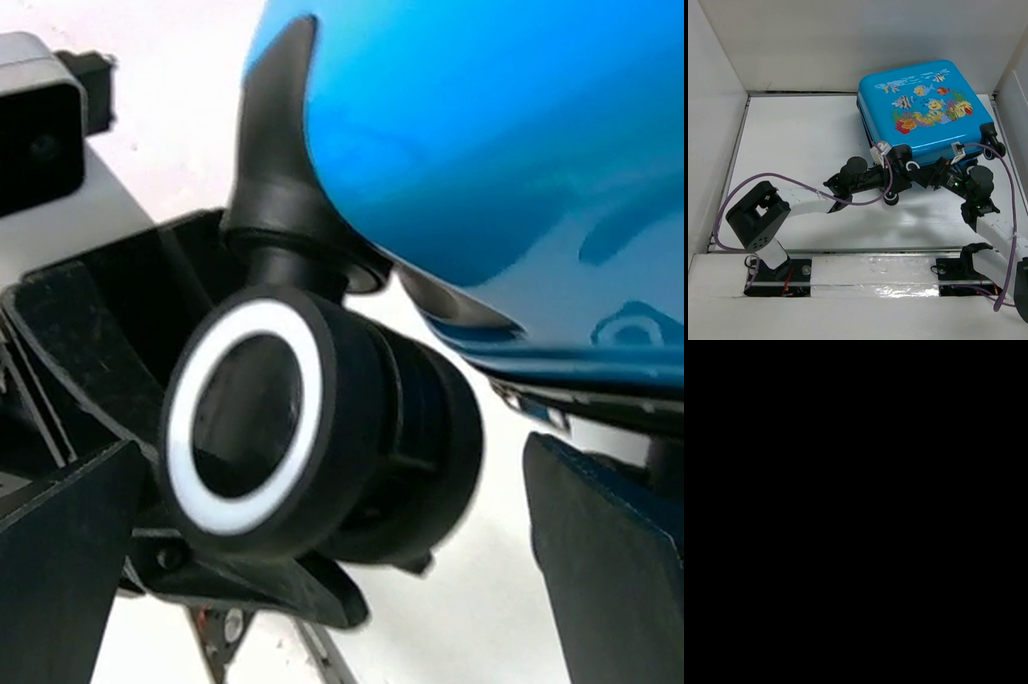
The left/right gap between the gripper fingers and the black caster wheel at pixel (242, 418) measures 15 mm left.
